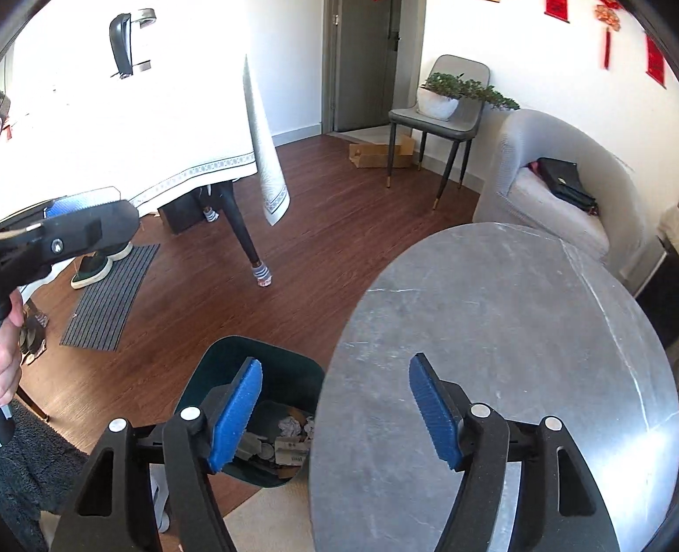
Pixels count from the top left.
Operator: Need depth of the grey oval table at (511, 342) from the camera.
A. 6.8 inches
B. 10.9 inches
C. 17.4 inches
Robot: A.
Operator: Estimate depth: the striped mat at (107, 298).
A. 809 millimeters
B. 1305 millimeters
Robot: A.
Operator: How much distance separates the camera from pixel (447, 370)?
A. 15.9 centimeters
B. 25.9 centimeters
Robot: A.
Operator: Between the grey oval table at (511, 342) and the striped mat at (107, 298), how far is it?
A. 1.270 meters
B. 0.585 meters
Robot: A.
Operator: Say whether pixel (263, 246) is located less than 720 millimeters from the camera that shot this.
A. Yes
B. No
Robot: B.
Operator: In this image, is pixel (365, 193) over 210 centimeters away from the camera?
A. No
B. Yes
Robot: A.
